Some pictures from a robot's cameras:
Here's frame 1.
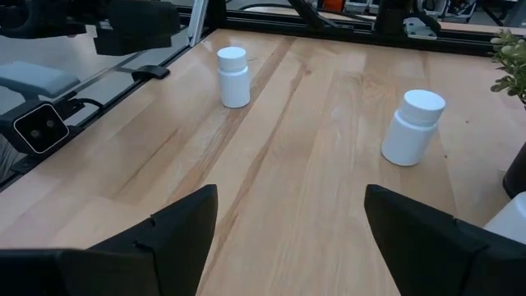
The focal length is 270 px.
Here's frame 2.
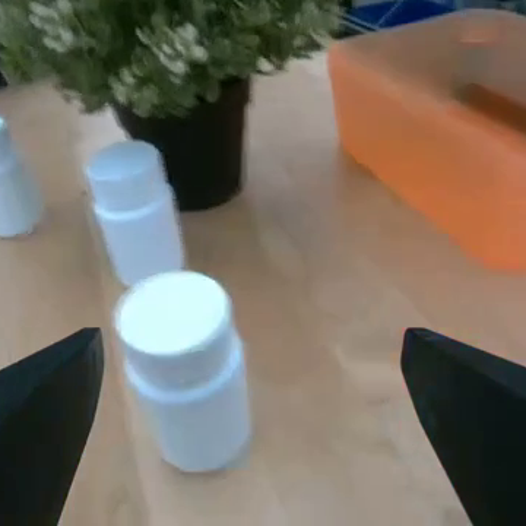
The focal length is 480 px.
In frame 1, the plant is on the right.
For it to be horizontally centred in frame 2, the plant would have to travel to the right.
